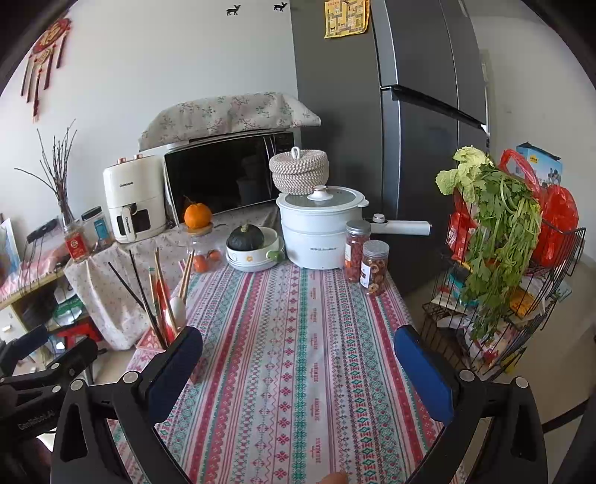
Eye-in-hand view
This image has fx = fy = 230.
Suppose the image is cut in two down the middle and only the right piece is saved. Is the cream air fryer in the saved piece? No
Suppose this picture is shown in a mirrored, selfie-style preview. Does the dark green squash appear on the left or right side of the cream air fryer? Left
